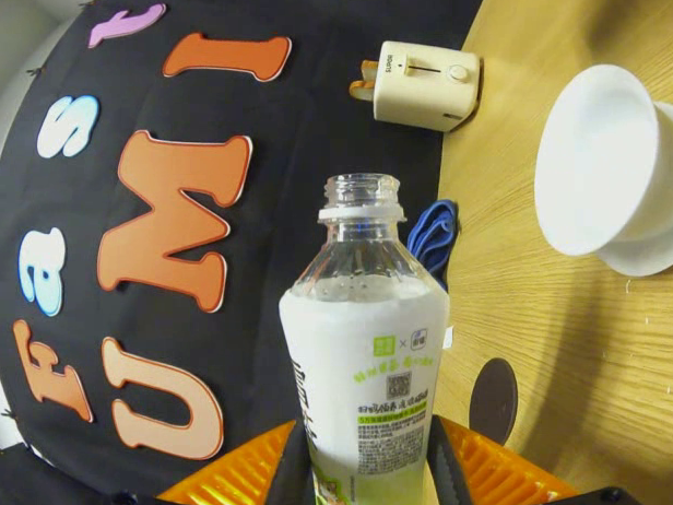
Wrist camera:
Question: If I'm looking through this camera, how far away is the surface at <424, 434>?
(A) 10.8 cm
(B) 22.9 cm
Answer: (A) 10.8 cm

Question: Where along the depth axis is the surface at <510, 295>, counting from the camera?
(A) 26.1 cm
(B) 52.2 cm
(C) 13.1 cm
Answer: (A) 26.1 cm

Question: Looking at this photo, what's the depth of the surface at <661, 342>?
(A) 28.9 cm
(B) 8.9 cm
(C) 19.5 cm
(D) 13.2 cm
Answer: (B) 8.9 cm

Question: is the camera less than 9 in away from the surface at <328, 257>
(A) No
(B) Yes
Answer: (B) Yes

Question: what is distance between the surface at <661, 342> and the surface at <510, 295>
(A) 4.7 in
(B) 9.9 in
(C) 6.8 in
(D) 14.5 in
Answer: (C) 6.8 in

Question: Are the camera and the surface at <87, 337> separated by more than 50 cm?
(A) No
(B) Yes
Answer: (B) Yes

